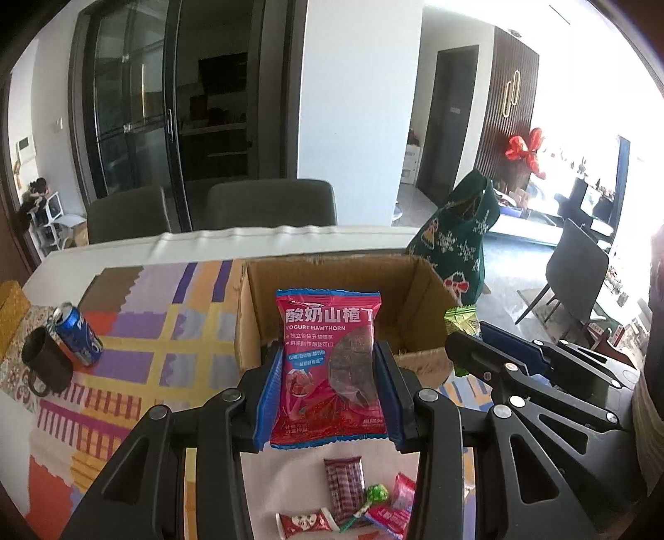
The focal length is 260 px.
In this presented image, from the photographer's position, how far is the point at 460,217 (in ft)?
1.256

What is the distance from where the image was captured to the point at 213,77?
7.555 ft

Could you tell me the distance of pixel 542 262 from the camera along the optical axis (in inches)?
83.29

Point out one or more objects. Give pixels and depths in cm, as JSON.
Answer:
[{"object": "red hawthorn packet", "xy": [330, 366], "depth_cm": 11.2}]

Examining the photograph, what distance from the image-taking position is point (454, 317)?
0.465 feet

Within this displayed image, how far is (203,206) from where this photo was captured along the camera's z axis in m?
2.343

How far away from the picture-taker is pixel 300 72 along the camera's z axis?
0.927 metres

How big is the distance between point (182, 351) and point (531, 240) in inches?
127.56

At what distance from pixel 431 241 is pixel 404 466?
13.99 inches

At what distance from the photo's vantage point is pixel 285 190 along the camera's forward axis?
2.199 ft

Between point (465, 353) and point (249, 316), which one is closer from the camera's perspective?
point (465, 353)

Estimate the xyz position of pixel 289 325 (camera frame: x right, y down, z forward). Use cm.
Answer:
(-1.9, 2.1, 12.2)

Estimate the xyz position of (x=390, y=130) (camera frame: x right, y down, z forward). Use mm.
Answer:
(334, -828, 1188)

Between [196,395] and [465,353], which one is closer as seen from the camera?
[465,353]

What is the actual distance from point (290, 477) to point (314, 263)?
26.4 centimetres

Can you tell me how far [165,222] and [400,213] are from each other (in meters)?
2.298

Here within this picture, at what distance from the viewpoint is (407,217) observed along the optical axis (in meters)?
2.533

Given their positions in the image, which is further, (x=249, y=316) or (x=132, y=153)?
(x=132, y=153)
